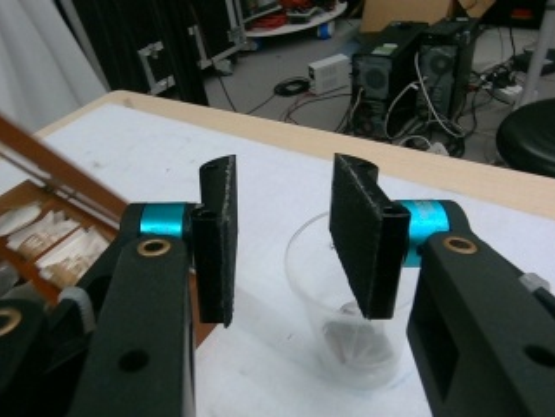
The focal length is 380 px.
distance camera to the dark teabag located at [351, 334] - 17.8 centimeters
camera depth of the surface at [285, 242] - 32.6 centimeters
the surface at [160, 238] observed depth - 7.4 centimeters
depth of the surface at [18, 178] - 47.8 centimeters
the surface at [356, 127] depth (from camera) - 166.4 centimeters
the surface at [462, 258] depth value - 7.2 centimeters
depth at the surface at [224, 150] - 45.5 centimeters
